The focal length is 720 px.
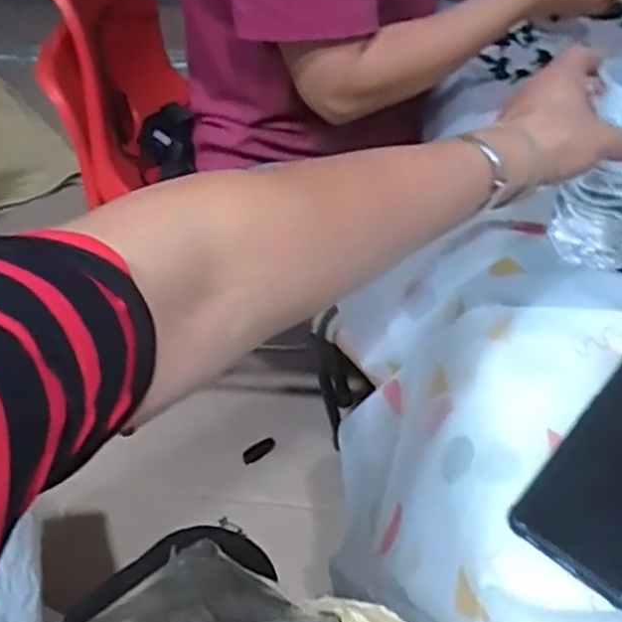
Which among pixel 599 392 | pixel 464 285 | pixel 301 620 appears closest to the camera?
pixel 301 620

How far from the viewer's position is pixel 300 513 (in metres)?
1.063

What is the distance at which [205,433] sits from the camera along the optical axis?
1.140 m

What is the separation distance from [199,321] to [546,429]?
0.262m

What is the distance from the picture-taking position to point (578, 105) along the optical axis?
44.8cm

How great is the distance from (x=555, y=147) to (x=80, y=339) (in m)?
0.301

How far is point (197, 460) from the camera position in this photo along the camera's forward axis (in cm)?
111.4

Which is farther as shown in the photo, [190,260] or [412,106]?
[412,106]

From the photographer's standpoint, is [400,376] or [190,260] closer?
[190,260]

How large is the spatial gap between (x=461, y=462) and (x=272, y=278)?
21.6cm

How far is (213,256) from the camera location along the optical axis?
0.306 meters

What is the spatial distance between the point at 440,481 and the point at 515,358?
0.097 metres

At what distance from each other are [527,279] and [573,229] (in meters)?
0.069

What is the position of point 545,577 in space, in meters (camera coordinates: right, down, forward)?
(0.125, 0.142, 0.406)

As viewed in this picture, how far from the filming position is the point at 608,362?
49.0cm

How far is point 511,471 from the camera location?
0.448m

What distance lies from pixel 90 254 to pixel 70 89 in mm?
730

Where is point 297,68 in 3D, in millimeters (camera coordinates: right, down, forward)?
(-12, -217, 630)

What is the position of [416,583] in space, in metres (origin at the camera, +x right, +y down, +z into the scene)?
(0.066, 0.170, 0.473)

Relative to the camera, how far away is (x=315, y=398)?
1.172 m

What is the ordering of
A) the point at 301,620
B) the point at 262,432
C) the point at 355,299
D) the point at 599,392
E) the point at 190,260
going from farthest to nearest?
the point at 262,432 > the point at 355,299 > the point at 599,392 > the point at 301,620 > the point at 190,260

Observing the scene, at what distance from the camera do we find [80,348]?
0.241m

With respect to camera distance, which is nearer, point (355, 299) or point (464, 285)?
point (464, 285)
